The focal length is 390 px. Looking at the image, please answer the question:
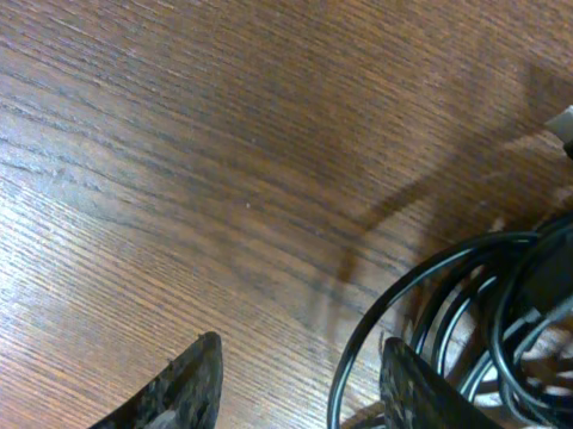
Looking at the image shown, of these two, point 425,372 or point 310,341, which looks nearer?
point 425,372

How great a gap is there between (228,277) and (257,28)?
2.79 inches

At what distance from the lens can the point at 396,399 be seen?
0.257 feet

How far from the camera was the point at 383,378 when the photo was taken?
91mm

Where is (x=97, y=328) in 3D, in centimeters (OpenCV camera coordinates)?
(-6.2, 3.7, 12.9)

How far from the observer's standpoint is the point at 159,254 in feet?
0.39

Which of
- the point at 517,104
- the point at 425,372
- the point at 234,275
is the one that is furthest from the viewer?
the point at 234,275

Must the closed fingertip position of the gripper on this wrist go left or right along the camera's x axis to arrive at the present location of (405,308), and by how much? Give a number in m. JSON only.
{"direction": "right", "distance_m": 0.031}

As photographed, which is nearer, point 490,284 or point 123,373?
point 490,284

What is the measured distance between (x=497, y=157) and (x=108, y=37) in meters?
0.11

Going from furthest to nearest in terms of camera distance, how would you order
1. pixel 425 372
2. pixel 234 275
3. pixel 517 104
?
pixel 234 275
pixel 517 104
pixel 425 372

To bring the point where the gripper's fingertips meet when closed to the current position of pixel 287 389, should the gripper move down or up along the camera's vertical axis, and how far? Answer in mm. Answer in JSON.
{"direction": "down", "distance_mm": 22}

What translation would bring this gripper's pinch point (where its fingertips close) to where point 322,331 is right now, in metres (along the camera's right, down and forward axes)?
(0.007, 0.002, 0.024)

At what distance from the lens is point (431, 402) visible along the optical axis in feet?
0.20

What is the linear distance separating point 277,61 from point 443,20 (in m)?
0.04

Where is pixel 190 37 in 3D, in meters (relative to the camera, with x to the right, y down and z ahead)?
(-0.026, -0.047, 0.104)

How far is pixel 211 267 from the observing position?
0.390 feet

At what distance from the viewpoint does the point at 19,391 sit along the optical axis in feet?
0.46

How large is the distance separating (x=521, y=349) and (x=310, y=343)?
0.192 feet

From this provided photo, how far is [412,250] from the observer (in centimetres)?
11.0

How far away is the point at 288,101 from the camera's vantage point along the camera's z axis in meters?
0.10

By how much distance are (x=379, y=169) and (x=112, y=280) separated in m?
0.09

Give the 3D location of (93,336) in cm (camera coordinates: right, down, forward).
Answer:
(-6.3, 4.0, 13.0)

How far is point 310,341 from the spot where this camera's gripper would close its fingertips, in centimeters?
2.6

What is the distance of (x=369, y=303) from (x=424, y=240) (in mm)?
25

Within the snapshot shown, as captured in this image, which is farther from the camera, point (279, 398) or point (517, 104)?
point (279, 398)

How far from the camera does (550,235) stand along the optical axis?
9.5 centimetres
